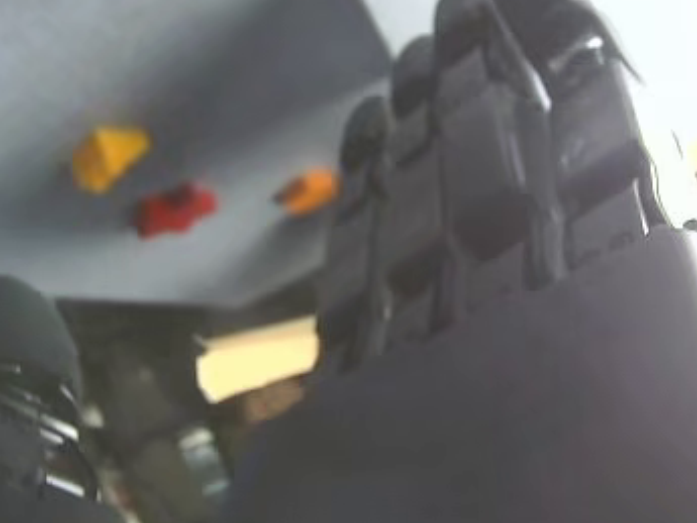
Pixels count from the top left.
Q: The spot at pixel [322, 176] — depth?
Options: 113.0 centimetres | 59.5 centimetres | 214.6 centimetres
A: 59.5 centimetres
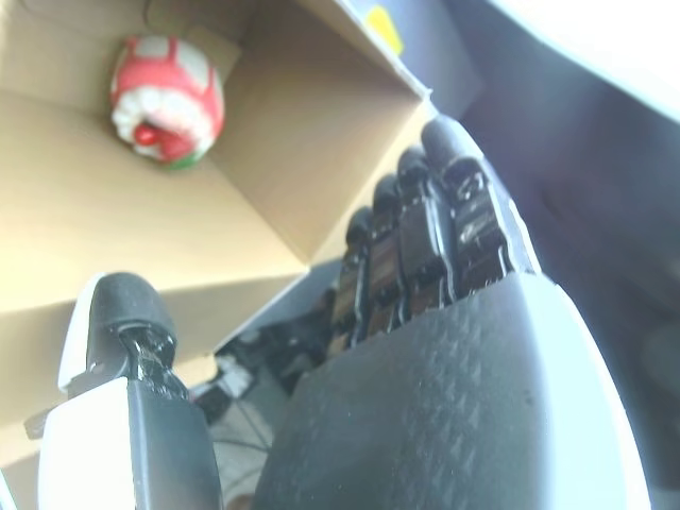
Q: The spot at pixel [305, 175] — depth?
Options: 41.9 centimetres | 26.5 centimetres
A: 26.5 centimetres
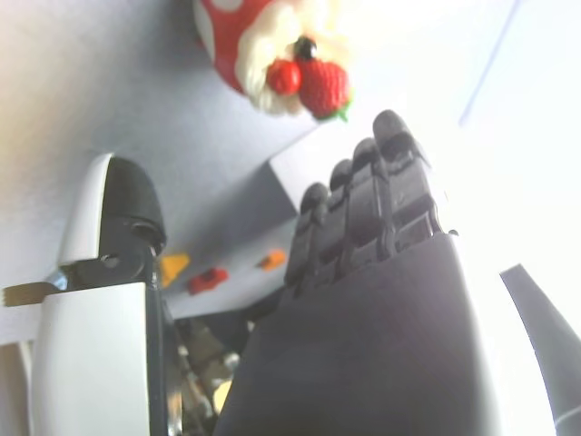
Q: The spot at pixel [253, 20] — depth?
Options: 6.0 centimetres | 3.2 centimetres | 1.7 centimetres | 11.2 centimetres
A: 11.2 centimetres
